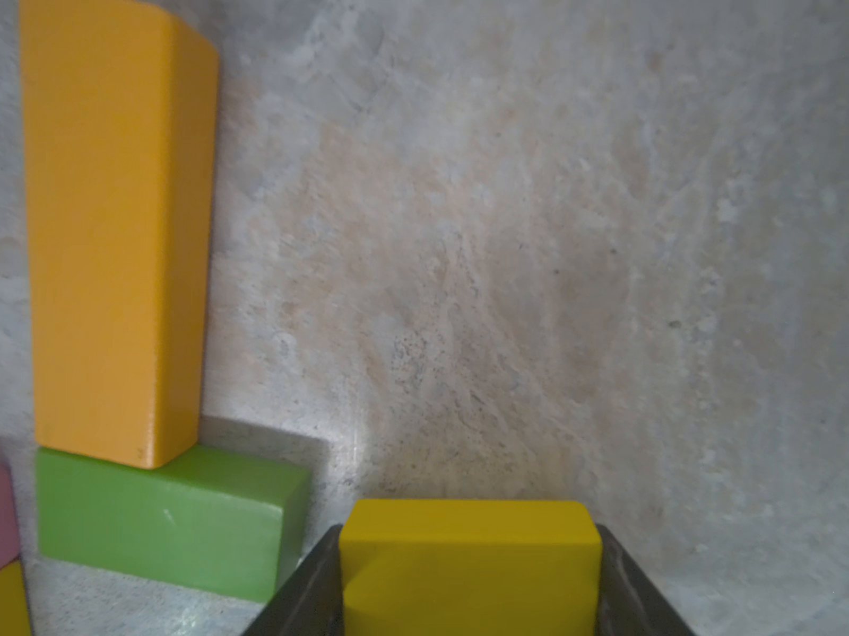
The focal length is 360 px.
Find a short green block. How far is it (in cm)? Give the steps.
Location: (164, 524)
Edge pixels: (154, 579), (177, 457)
Size in pixels = √((177 - 154)² + (579 - 457)²) = 124 px
True size ≈ 3.0 cm
Depth = focal length × true size / size in pixels = 360 × 3.0 / 124 = 8.7 cm
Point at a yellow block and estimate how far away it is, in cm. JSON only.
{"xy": [469, 568], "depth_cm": 7.7}
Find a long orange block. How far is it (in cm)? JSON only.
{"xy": [116, 231], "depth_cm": 7.6}
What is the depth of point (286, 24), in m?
0.080
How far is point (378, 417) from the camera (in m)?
0.097
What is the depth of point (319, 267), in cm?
9.0
